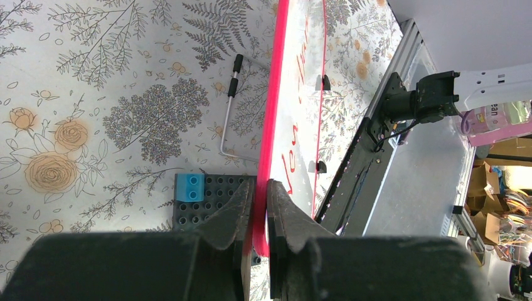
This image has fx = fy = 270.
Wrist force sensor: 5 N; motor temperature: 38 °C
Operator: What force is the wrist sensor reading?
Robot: The wrist force sensor reads 5 N.
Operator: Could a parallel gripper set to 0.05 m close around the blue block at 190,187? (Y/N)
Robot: Y
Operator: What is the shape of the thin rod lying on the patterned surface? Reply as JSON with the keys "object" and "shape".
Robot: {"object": "thin rod", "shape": "bent"}
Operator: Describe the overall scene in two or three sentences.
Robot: A dark gripper is over a surface covered with a floral and leaf pattern, with a tall white panel edged in pinkish red standing up in front of it. Several small items lie on the patterned surface. At the right, beyond the edge of the surface, there is a black clamp-like mechanism and some clutter lower down.
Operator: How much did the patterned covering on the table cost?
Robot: The photo can't show what the covering cost, so I can't tell.
